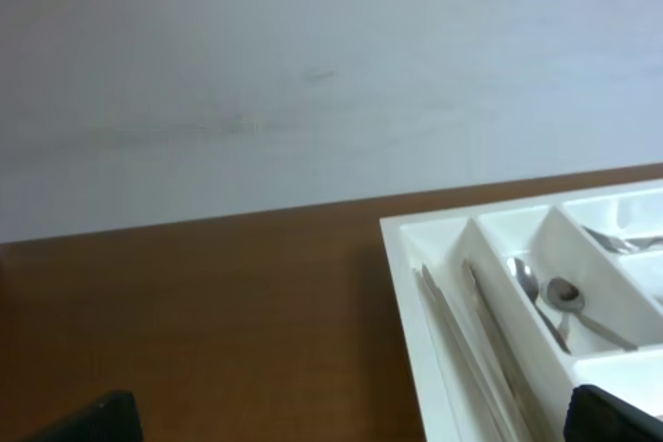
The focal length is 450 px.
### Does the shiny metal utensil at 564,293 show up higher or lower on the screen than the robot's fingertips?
Higher.

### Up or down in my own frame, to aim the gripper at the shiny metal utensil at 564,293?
Down.

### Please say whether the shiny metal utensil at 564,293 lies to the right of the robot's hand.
Yes.

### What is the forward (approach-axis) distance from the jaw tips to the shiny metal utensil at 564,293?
27 cm.

